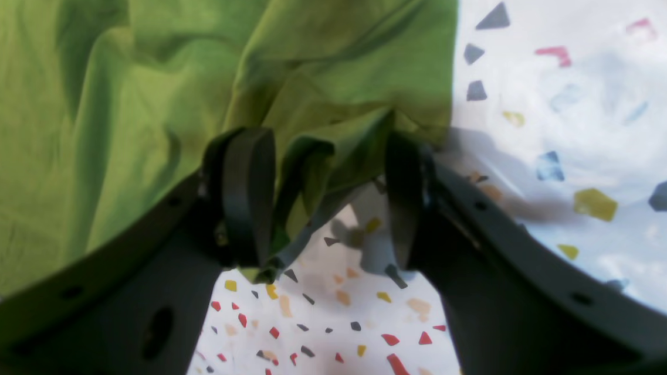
(1) Does pixel (516,39) lie beyond 5 centimeters of the camera? Yes or no?
Solution: Yes
(2) For my depth test, please say which of pixel (601,24) and pixel (151,275) is the farther object.
Solution: pixel (601,24)
(3) What depth does the camera see pixel (368,127) at? Use centimeters. Number only.
Solution: 12.4
(4) How far does pixel (666,294) lie from the point of view of this shot? Use centimeters. Number only.
Solution: 12.3
(5) Estimate how far pixel (85,179) lies from pixel (259,336) in the physical scene. Use centimeters. Number only.
Solution: 15.8
(6) Say whether pixel (85,179) is located less than 40 centimeters from the camera that shot this. Yes or no?
Solution: Yes
